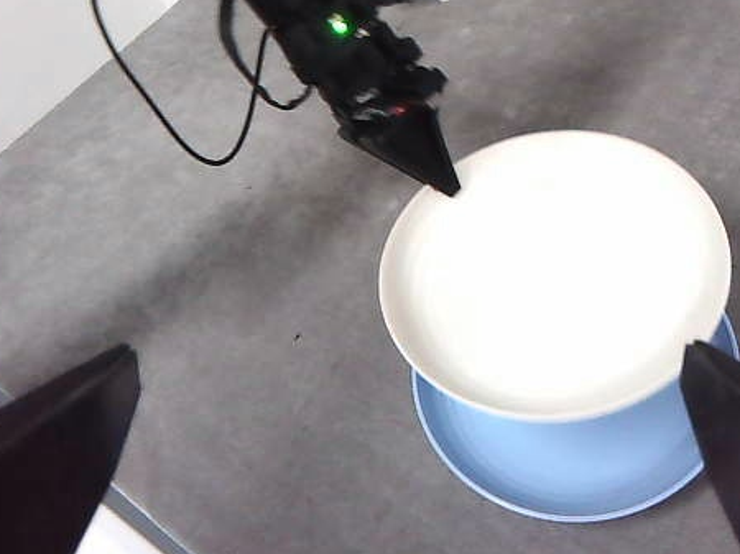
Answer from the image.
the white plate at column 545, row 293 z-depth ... 17.6 inches.
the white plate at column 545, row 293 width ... 7.8 inches.
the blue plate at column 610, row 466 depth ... 17.0 inches.
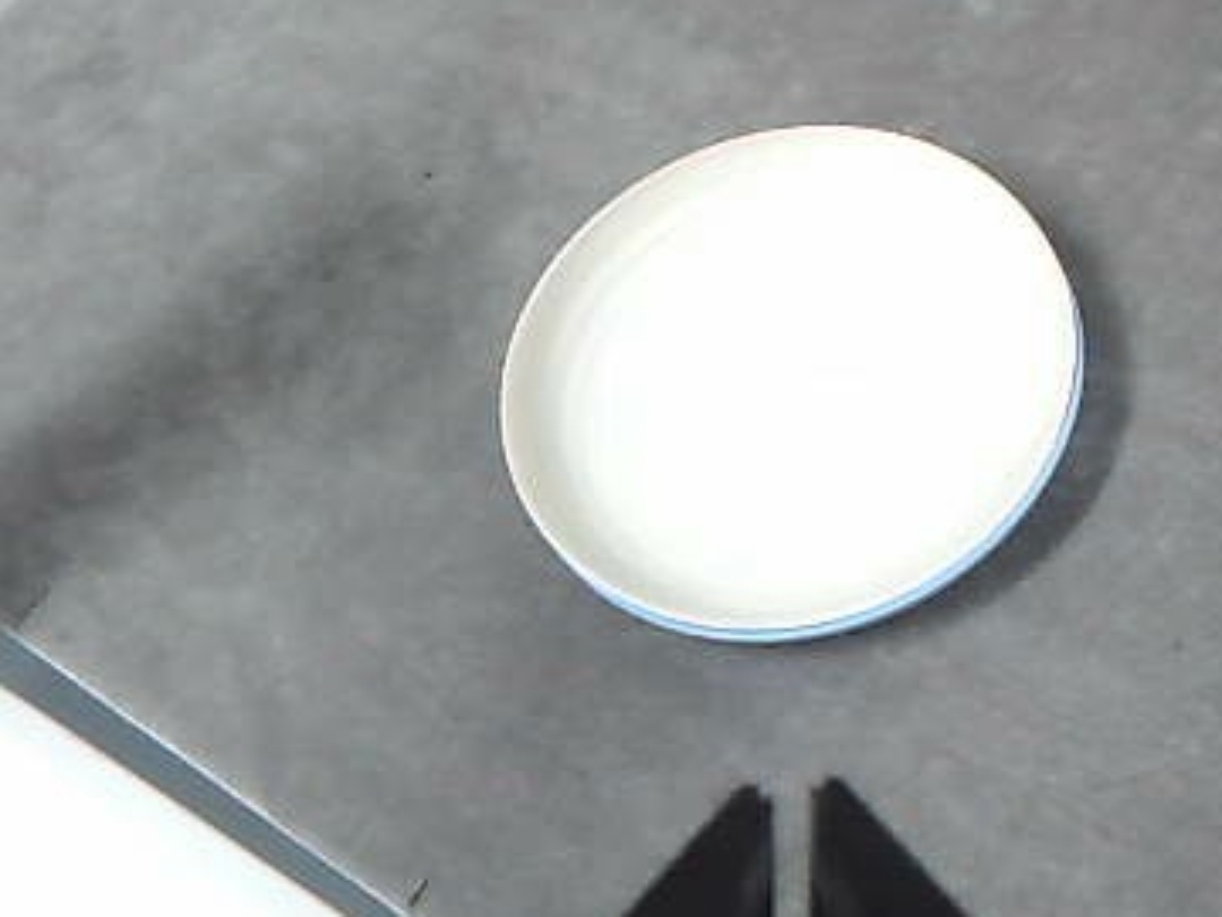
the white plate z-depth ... 21.4 inches.
